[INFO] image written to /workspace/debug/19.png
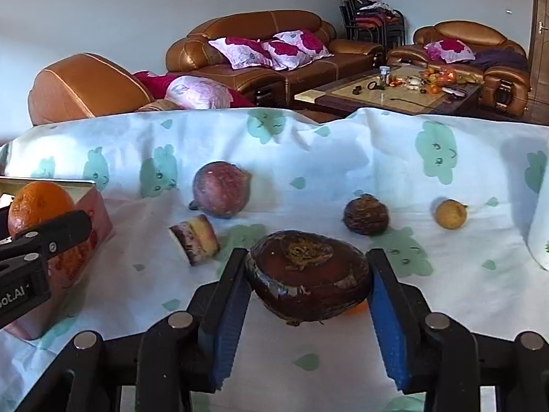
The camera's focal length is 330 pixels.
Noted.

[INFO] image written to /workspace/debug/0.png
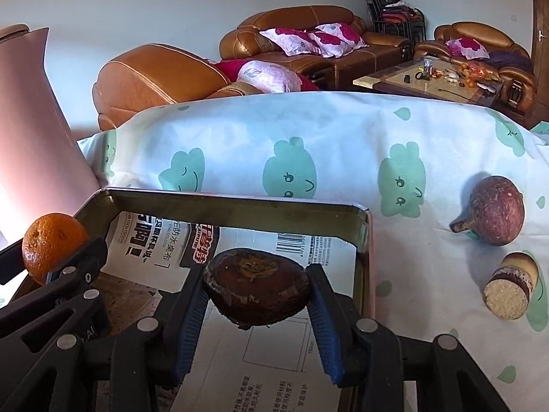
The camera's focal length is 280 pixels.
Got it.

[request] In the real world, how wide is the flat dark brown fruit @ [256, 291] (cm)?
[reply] 4 centimetres
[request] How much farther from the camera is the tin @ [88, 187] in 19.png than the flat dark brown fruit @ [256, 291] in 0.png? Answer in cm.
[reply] 16 centimetres
